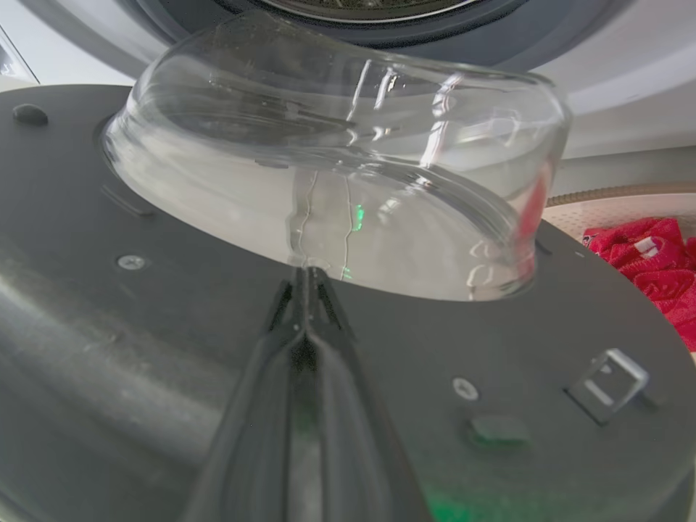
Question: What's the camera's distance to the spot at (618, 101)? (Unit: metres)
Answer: 0.341 metres.

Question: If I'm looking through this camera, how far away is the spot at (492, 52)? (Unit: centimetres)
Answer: 32.5 centimetres.

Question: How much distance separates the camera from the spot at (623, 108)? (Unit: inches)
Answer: 14.0 inches.

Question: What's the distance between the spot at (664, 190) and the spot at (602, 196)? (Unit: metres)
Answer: 0.059 metres.

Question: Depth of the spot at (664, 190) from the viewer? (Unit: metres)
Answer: 0.392 metres.

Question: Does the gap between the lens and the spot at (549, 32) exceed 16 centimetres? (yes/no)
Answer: Yes.

